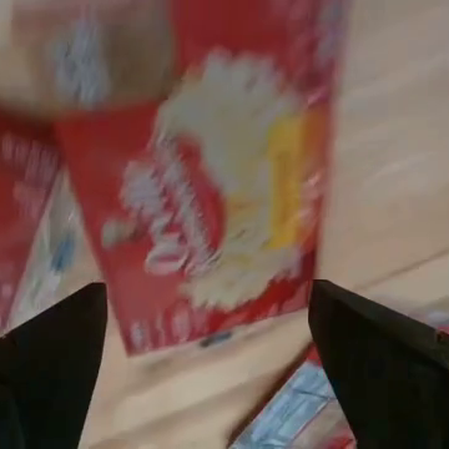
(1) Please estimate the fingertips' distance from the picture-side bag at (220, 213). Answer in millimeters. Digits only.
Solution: 61
